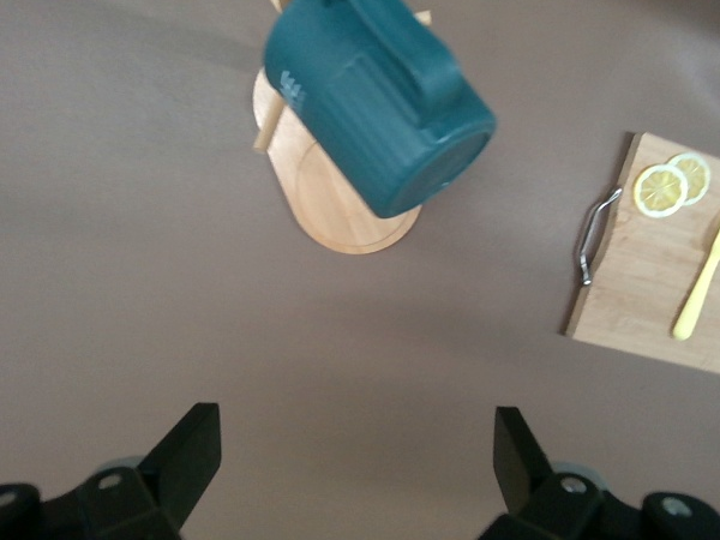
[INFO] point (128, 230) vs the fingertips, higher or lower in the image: higher
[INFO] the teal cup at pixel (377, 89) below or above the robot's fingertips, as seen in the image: above
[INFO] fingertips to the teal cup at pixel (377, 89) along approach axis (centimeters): 4.2
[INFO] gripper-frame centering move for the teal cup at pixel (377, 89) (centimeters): right: 0.6, up: 12.9
